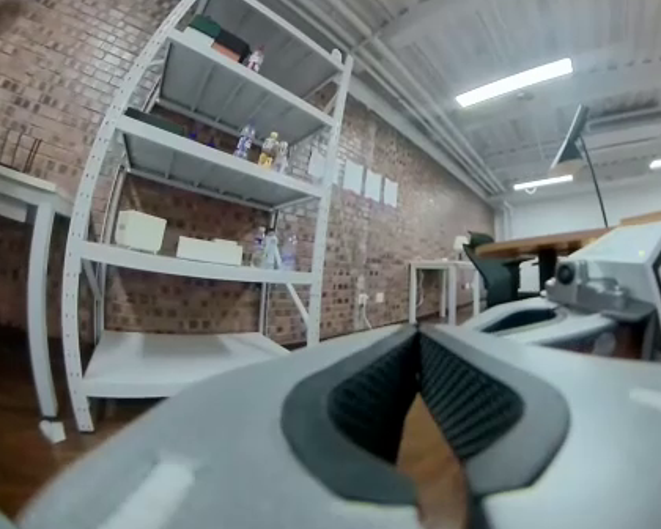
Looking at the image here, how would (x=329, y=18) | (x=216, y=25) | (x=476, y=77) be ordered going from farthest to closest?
1. (x=476, y=77)
2. (x=329, y=18)
3. (x=216, y=25)

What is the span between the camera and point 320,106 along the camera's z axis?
5.798ft

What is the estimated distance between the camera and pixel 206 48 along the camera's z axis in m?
0.695

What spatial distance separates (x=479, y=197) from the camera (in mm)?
3923

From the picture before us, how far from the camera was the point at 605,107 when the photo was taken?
1268 millimetres

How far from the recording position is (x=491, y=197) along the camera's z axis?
4.100m

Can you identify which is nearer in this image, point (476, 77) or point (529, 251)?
point (529, 251)

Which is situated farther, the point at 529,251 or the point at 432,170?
the point at 432,170

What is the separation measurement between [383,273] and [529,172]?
146.24 inches

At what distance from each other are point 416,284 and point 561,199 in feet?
12.801

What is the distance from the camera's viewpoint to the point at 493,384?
0.058 m

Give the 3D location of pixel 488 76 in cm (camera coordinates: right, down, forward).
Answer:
(165.9, -207.4, 168.4)

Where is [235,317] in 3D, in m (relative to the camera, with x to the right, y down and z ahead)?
(-0.564, 0.318, 1.468)

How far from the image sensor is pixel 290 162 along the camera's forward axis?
1.611 meters

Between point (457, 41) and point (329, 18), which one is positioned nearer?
point (329, 18)

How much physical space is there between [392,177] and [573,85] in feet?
8.304

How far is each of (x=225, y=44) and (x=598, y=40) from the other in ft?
10.249

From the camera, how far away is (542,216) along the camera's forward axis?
3472 mm

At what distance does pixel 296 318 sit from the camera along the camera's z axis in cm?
171.0

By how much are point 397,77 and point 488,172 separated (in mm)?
2517

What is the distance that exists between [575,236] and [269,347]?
4.505 ft

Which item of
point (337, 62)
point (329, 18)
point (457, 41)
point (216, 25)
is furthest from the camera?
point (457, 41)

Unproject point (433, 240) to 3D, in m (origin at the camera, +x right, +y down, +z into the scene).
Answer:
(1.290, -0.279, 2.804)
